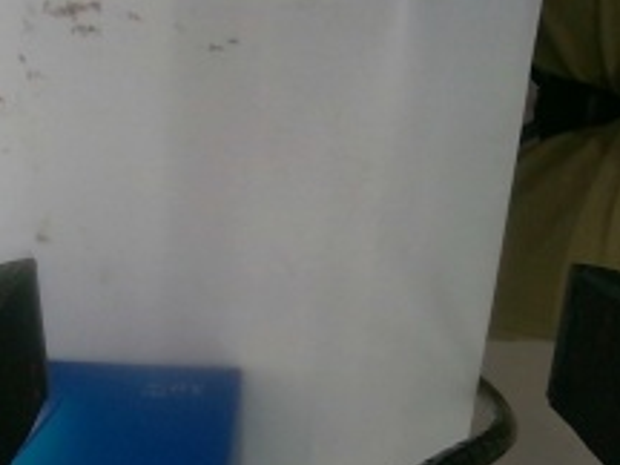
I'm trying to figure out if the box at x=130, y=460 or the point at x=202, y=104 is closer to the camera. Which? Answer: The box at x=130, y=460
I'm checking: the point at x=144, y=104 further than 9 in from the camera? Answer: Yep
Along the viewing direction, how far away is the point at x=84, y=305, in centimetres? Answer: 35.2 cm
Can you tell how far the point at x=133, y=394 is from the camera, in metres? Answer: 0.326 m
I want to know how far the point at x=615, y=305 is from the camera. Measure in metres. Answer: 0.087 m
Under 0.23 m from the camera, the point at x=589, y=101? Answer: Nope
